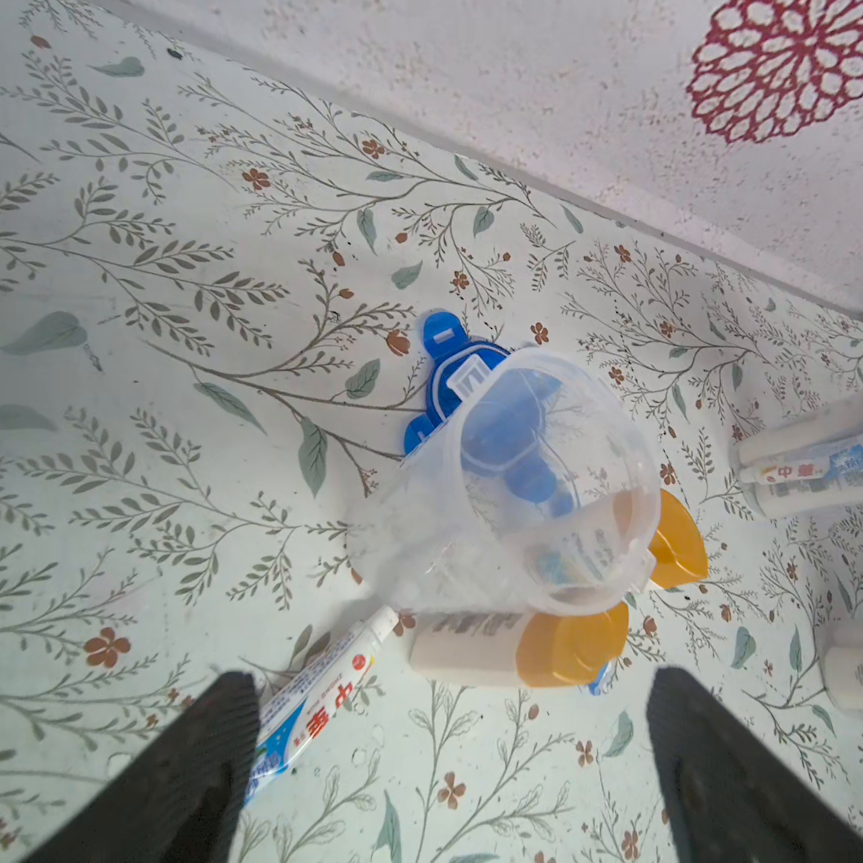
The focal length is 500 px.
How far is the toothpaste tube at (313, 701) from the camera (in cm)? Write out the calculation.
Real size ≈ 2.3 cm
Edge pixels: (290, 681), (331, 717)
Size in the image = √((331 − 290)² + (717 − 681)²) = 55 px
Distance from the camera = focal length × real size ÷ size in the image = 500 × 2.3 ÷ 55 = 20.9 cm
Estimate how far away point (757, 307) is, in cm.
51.9
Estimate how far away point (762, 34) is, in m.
0.37
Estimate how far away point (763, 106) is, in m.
0.42
